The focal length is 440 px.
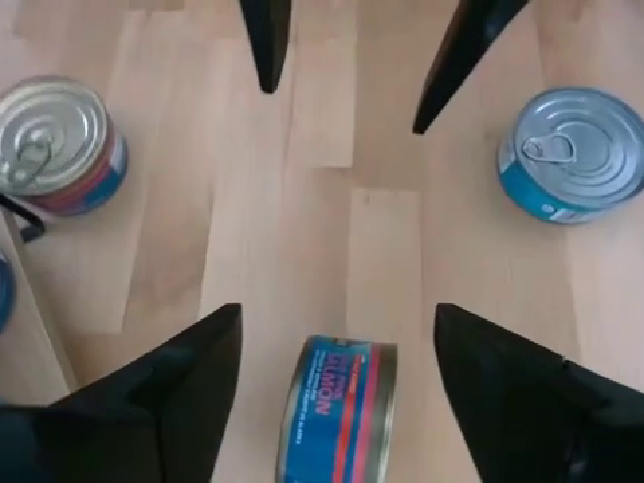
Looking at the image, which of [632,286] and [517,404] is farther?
[632,286]

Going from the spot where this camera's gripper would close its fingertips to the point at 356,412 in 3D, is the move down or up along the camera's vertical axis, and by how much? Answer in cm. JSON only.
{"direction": "down", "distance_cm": 5.3}

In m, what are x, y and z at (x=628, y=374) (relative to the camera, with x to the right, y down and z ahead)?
(0.181, 0.079, 0.262)

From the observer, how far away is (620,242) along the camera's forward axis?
0.29 metres

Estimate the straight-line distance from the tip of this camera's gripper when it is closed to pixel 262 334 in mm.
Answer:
168

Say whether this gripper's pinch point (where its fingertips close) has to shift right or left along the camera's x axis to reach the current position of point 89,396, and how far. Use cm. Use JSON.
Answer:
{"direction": "left", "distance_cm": 3.7}

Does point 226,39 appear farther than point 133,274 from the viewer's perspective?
Yes

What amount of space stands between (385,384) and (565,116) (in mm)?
211

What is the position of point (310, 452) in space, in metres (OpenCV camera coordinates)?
(-0.005, 0.089, 0.181)

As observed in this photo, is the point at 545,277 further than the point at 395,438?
Yes

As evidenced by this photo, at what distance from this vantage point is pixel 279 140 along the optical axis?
1.022 ft

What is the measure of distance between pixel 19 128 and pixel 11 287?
0.11 m

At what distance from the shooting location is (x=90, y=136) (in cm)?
26.5

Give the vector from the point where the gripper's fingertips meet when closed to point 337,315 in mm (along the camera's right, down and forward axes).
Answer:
(4, 26, 162)

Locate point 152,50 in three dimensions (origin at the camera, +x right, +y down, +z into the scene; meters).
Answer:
(-0.133, -0.150, 0.335)

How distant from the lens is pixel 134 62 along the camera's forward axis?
1.086ft

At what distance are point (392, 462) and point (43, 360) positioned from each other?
0.20m

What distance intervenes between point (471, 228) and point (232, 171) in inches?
6.57

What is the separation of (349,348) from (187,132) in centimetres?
20.2

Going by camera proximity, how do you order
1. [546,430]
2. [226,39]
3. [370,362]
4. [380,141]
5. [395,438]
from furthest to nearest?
[226,39] → [380,141] → [395,438] → [370,362] → [546,430]

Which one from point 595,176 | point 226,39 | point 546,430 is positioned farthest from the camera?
point 226,39

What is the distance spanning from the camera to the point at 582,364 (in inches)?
10.39

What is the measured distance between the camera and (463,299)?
0.905 ft

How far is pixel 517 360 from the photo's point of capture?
75 millimetres

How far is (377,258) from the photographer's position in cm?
28.4

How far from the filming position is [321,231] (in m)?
0.29

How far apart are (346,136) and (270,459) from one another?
216 mm
